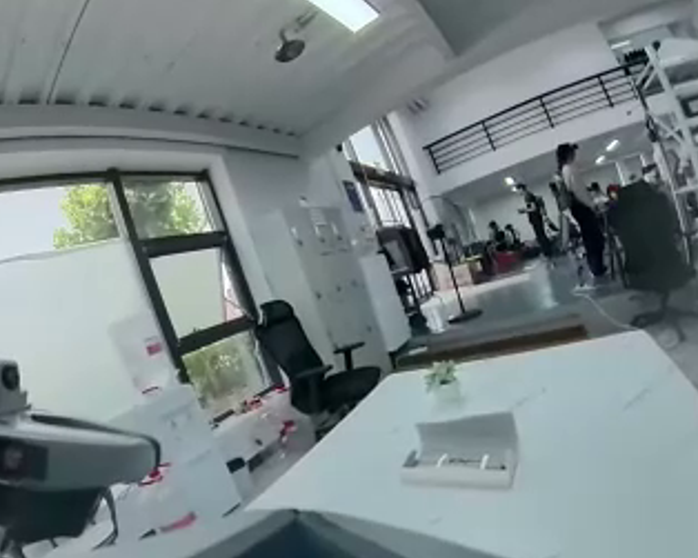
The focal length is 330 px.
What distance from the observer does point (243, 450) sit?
206.6cm

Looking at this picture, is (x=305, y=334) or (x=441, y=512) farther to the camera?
(x=305, y=334)

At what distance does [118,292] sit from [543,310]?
148.48 inches

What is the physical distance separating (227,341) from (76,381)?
1.329 meters

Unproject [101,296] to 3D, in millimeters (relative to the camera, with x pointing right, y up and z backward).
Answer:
(-1747, -61, -2004)

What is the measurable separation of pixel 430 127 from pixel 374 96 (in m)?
3.481

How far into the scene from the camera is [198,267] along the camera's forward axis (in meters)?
2.804

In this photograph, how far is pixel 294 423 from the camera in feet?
7.879

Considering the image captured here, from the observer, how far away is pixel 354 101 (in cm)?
345.6

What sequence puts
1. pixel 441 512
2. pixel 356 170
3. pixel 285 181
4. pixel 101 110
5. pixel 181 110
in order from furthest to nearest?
pixel 356 170
pixel 285 181
pixel 181 110
pixel 101 110
pixel 441 512

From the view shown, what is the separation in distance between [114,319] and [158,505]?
138.6cm

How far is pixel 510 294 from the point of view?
14.526ft

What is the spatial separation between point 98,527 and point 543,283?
5.272 m

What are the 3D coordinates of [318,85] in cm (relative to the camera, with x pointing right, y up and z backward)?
(-23.9, 182.8, -303.3)

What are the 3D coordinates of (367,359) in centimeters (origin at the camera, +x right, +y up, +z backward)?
(18.4, -73.7, -305.0)

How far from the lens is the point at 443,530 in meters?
0.319

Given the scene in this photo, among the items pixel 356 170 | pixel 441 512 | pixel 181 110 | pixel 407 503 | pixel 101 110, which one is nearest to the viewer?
pixel 441 512

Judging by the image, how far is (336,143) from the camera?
3742mm

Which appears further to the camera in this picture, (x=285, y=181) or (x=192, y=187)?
(x=285, y=181)

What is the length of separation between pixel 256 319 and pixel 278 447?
126.6 cm

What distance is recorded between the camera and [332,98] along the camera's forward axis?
3.374 metres

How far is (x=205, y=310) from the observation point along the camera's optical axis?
8.996 feet

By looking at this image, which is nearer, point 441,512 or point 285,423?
point 441,512
